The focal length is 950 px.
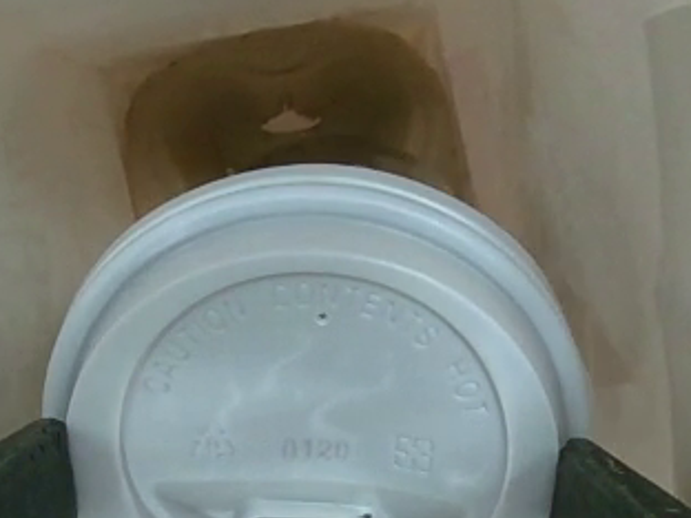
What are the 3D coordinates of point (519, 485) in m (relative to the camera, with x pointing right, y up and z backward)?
(0.026, -0.034, -0.139)

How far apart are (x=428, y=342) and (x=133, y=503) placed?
51 millimetres

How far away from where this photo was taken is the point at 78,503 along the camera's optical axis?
14.4cm

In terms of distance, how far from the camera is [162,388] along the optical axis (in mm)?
138

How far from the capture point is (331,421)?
140mm

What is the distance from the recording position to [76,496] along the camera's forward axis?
14.2 centimetres

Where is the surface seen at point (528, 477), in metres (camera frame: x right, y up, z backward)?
(0.027, -0.032, -0.139)

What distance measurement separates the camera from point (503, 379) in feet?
0.443

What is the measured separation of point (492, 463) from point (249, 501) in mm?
38

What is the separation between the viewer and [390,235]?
13.4 centimetres

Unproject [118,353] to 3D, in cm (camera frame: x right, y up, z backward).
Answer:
(-3.2, -1.4, -13.5)

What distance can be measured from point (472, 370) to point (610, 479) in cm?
2.7

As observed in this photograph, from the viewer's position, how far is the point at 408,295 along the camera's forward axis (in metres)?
0.132

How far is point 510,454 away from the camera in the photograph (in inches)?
5.44

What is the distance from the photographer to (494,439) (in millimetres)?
139

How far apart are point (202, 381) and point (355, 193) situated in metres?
0.035
